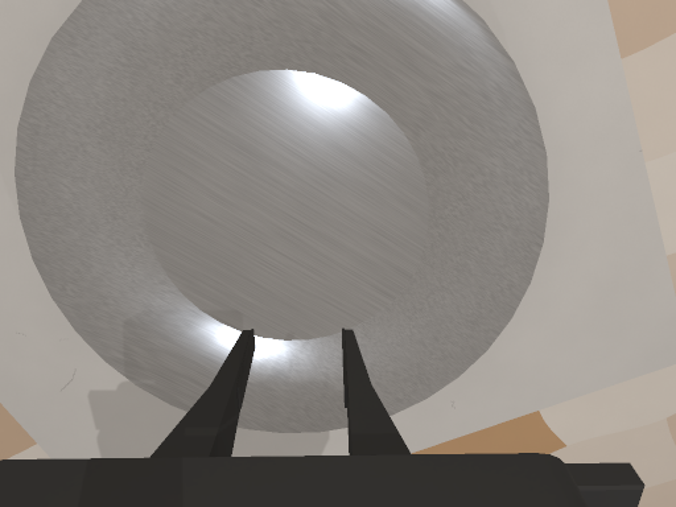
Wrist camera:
From the end effector fingertips to the plate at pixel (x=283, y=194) it is 89 millimeters.
For the TCP to aim directly at the spot at pixel (x=530, y=236), the required in-plane correction is 94 millimeters right and 1 millimeter up.
The camera's distance to the spot at pixel (x=530, y=236) comes out to 217 millimeters.
Seen from the wrist camera, the spot at pixel (x=159, y=148) is offset from the fingertips by 62 millimeters left.
The spot at pixel (x=449, y=334) lies roughly 111 millimeters from the fingertips.
Looking down the gripper's axis, the fingertips are behind the spot at pixel (x=159, y=148) by 89 millimeters.
